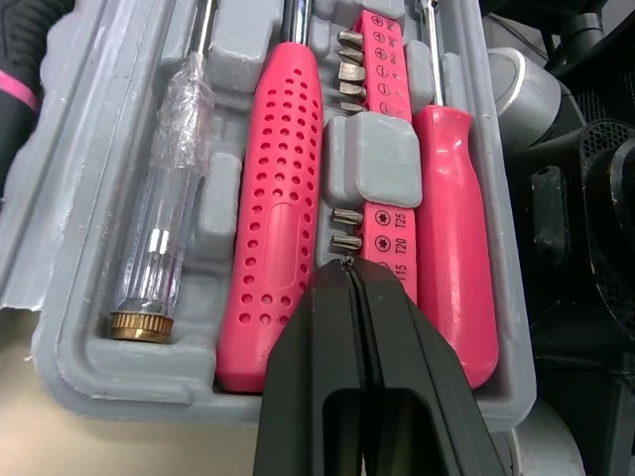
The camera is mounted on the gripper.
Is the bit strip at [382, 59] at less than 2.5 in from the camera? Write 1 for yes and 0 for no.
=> 0
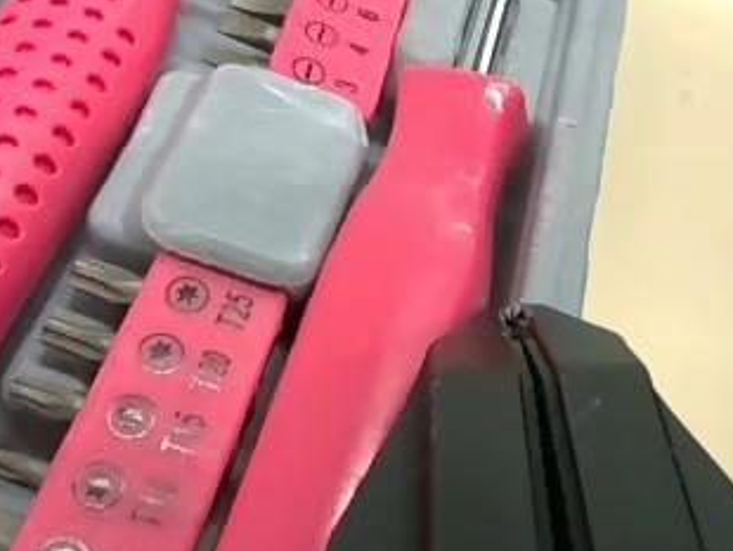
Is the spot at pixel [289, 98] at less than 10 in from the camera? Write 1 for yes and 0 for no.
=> 1
